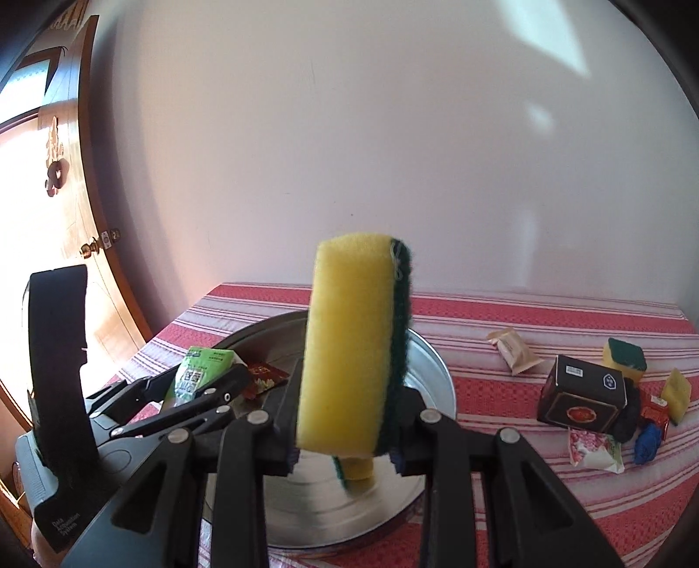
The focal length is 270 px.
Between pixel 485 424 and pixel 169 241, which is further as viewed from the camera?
pixel 169 241

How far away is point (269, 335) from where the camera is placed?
1.034ft

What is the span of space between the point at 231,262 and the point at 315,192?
28.1 centimetres

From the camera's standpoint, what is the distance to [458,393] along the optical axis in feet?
0.825

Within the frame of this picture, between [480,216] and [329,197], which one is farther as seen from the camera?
[329,197]

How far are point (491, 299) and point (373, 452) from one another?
0.404m

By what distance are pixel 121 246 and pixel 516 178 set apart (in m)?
1.083

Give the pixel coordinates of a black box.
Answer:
(583, 391)

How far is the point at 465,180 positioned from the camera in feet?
1.136

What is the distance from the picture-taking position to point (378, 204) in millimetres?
416

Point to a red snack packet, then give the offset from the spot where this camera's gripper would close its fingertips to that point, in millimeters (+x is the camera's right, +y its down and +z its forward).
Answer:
[264, 378], offset (-83, 50, 144)

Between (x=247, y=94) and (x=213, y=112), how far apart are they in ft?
0.310

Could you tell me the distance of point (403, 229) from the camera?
423mm

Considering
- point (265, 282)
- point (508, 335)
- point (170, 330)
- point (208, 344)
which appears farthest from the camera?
point (265, 282)

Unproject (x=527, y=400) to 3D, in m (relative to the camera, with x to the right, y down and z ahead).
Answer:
(0.196, 0.106, 0.218)

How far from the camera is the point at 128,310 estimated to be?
689 mm

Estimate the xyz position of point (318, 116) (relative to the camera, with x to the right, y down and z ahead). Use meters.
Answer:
(-0.037, -0.296, 0.365)

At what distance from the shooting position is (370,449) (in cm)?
6.6

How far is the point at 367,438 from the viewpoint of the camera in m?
0.066
